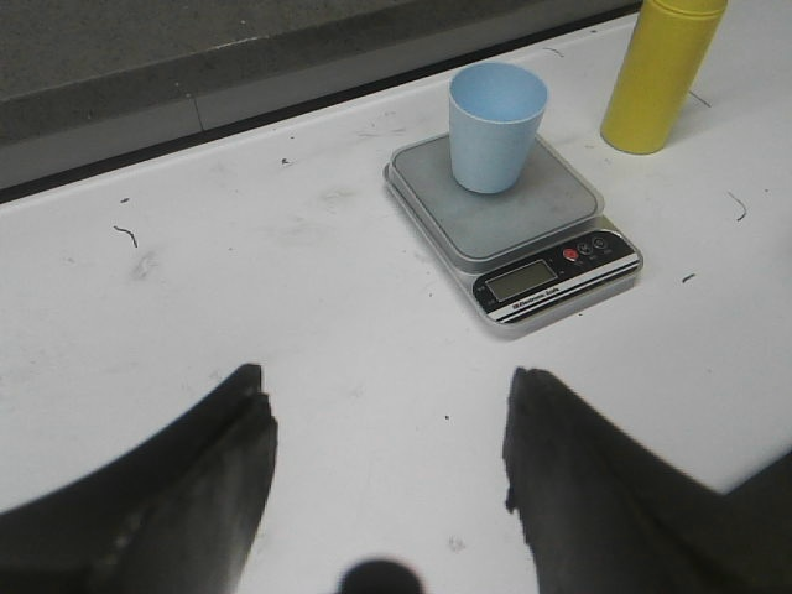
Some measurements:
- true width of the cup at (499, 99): 6.6 cm.
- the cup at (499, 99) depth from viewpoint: 49.3 cm.
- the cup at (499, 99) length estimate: 10.1 cm.
